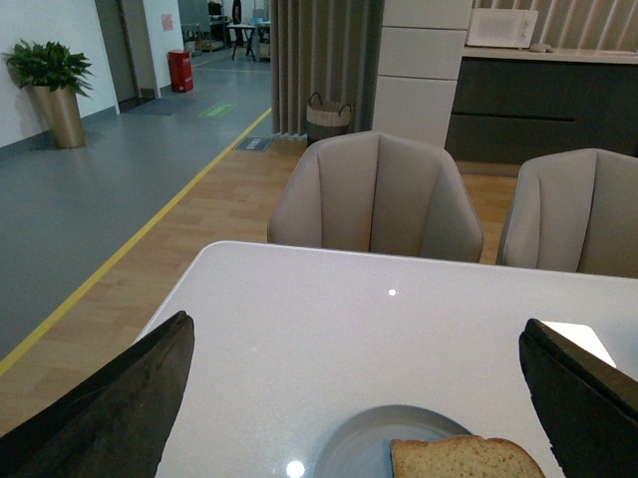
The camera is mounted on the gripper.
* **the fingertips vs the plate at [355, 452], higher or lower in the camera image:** Higher
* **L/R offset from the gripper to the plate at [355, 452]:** 0.032 m right
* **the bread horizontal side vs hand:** Right
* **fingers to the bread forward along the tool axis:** 0.154 m
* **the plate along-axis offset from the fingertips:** 0.177 m
